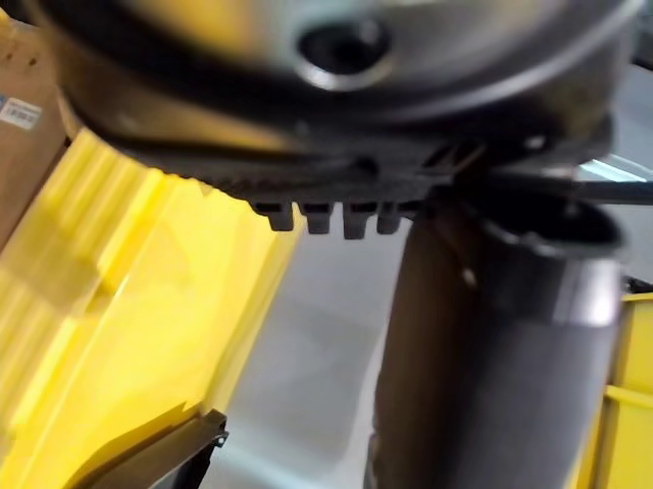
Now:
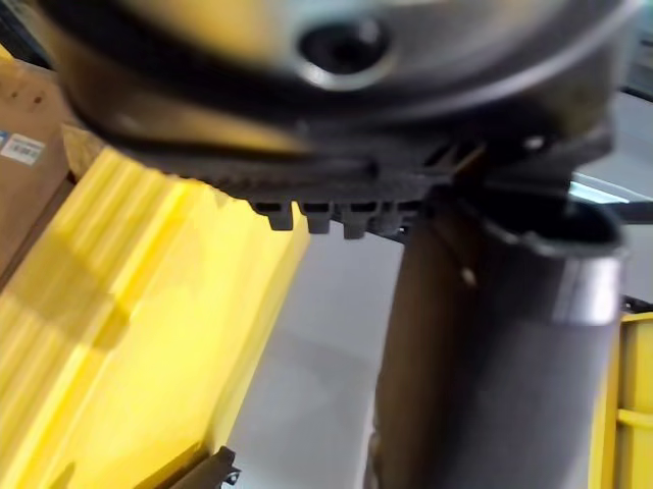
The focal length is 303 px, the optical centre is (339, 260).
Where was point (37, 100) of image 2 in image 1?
[32, 62]
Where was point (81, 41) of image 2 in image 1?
on the gripper
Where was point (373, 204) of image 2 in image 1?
on the gripper
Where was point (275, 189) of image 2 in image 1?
on the gripper
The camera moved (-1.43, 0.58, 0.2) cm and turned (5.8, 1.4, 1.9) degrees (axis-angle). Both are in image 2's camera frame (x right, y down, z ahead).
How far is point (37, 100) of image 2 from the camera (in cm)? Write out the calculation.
In image 1: (32, 62)
Lens distortion: too large to triangulate
Estimated depth ≈ 34.4 cm
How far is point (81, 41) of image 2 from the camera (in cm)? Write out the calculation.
In image 1: it moves with the camera, so can't triangulate
Estimated depth ≈ 4.5 cm
